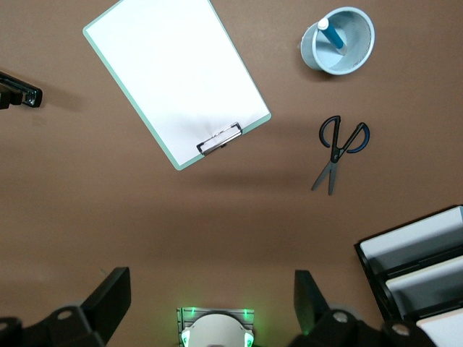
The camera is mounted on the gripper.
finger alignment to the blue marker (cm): right 14.1 and up 23.7
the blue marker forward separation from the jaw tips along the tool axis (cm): 24.8
